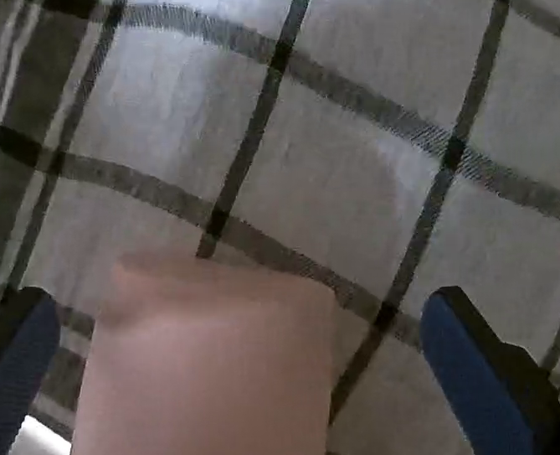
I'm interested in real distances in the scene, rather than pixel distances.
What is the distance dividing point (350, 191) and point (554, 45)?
0.266 feet

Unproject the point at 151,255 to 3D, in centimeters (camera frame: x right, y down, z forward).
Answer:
(-4.0, 0.9, 16.0)

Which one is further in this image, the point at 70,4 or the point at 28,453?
the point at 28,453

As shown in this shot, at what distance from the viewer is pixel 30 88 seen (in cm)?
16.3

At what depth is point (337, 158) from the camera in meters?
0.152

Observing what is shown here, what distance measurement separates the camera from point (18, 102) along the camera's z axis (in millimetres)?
164

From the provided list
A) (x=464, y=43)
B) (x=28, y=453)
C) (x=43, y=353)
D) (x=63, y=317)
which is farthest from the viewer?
(x=28, y=453)

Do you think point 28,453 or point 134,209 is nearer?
point 134,209

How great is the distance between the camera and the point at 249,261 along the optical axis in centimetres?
15.9

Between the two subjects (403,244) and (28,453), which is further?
(28,453)

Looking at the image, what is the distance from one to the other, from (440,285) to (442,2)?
0.283 ft

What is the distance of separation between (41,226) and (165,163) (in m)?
0.052

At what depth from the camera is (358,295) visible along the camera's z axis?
156 mm

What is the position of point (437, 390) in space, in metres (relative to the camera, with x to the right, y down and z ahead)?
(0.051, 0.053, 0.156)

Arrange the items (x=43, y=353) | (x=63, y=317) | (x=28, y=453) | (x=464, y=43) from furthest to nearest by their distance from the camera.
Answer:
(x=28, y=453) → (x=63, y=317) → (x=464, y=43) → (x=43, y=353)

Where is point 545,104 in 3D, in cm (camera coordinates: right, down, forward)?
(8.3, -3.5, 14.2)

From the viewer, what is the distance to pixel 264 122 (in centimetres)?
15.4

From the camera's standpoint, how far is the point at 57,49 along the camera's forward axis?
159 mm

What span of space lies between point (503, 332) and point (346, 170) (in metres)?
0.072

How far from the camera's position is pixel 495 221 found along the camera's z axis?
0.148 m

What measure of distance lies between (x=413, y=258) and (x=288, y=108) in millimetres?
59

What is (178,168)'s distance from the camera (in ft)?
0.520

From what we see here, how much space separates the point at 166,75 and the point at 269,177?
0.046 meters
